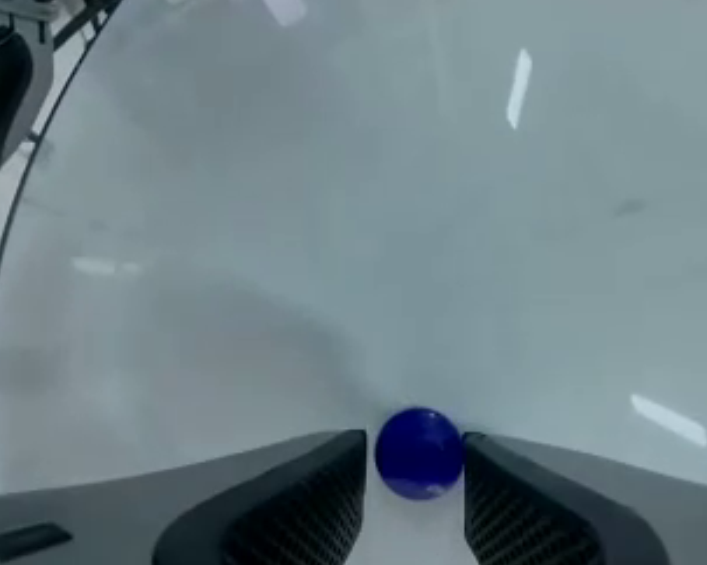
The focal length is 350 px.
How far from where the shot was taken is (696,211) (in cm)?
11.1

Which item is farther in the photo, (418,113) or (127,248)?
(127,248)

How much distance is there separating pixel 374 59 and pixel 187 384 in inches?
8.59

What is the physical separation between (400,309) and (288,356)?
0.186ft

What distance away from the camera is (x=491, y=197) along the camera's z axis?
148mm

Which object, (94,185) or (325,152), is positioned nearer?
(325,152)

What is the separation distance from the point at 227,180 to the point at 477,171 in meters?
0.146

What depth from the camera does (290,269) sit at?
0.574ft

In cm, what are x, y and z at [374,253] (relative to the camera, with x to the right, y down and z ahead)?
(0.9, -1.3, 16.2)

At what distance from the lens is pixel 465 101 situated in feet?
0.544

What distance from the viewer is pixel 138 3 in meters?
0.484

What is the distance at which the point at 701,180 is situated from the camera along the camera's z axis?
0.366 feet

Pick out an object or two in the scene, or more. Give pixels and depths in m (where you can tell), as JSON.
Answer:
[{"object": "small blue round magnet", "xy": [416, 456]}, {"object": "big whiteboard", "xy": [514, 106], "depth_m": 0.155}]

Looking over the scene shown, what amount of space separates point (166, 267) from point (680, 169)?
0.933ft

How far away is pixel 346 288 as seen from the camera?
0.162 meters

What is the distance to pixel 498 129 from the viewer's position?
15.4 cm

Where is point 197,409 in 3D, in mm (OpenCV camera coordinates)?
(-81, 65, 175)

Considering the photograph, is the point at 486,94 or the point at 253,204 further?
the point at 253,204
